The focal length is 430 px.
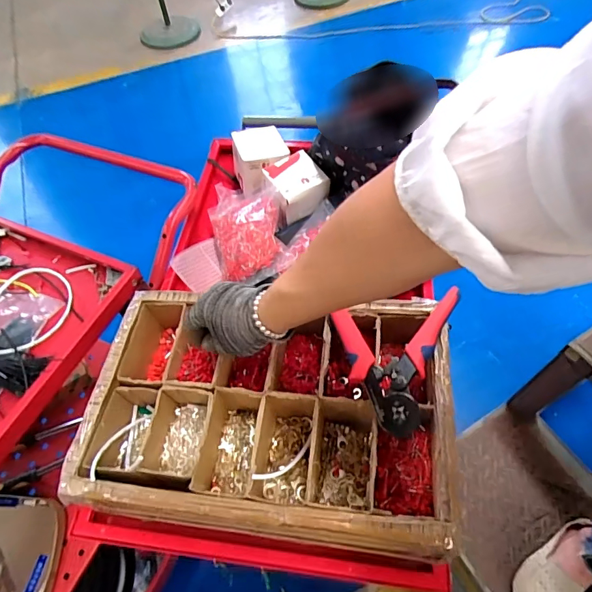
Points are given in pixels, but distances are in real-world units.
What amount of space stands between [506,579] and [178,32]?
2.829m

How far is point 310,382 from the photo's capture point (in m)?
0.533

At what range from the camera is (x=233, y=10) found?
2481 millimetres

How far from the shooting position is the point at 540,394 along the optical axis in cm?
85.8

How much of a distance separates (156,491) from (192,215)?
42.9cm

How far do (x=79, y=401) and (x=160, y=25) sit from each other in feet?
7.593

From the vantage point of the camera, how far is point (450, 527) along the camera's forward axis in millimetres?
376

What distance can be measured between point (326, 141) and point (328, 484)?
0.476 meters

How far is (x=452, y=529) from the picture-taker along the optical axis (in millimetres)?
375

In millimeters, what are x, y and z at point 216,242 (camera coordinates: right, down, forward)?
(-131, -87, 709)

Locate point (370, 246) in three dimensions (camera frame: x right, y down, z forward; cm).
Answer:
(5.1, -3.3, 29.4)

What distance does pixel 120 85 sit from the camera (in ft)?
7.622

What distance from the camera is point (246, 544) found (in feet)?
1.564

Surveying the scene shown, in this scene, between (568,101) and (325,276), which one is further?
(325,276)

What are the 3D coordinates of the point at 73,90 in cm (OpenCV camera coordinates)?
(-117.3, -108.4, 228.2)

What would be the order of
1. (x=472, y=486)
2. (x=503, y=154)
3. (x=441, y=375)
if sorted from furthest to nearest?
(x=472, y=486), (x=441, y=375), (x=503, y=154)

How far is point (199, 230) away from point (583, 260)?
72.4 cm

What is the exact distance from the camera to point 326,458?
1.590 ft

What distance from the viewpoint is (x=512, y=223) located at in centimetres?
21.3

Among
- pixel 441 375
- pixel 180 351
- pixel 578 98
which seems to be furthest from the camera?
pixel 180 351

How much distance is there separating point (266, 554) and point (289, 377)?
0.192m

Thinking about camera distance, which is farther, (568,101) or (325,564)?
(325,564)

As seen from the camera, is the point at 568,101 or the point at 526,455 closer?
the point at 568,101
